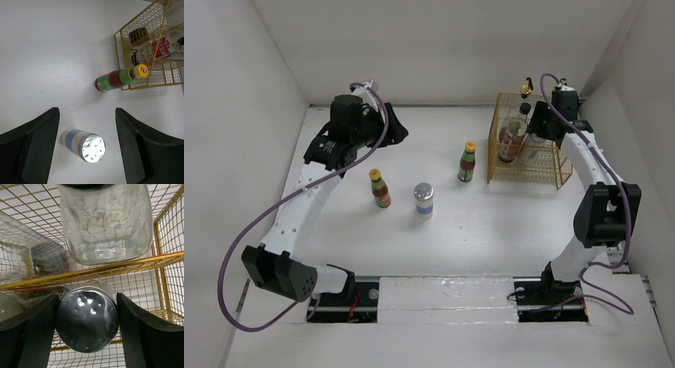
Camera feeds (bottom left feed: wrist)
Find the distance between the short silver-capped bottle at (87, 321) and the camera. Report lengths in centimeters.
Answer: 13
